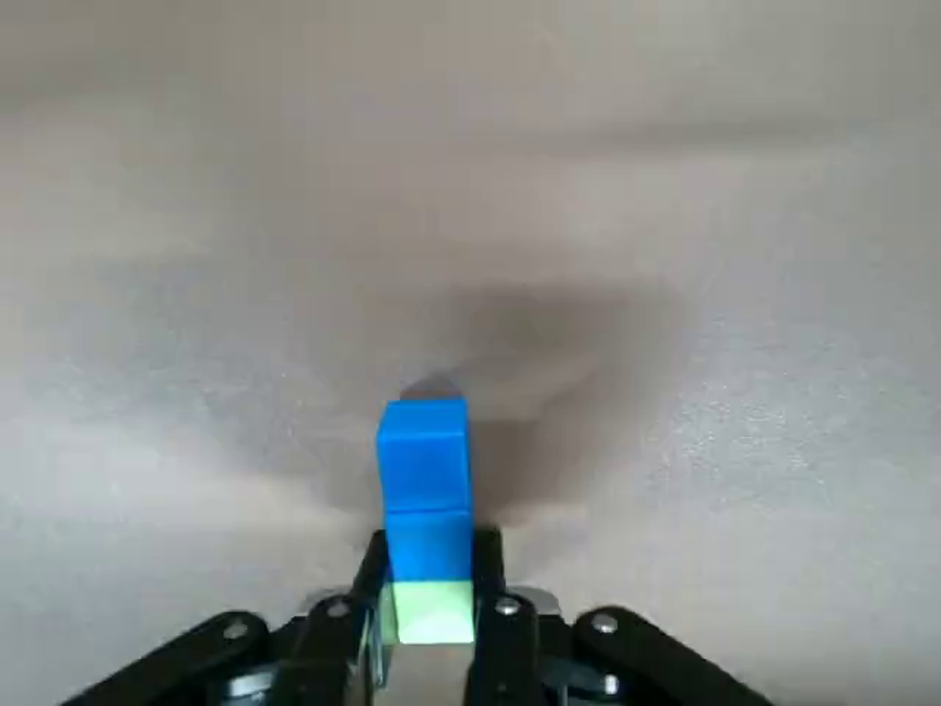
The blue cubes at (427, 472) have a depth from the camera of 12.2 centimetres.
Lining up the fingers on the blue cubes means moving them 0.1 centimetres left and 3.3 centimetres up.
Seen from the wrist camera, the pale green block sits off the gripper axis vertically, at 0.2 centimetres down.
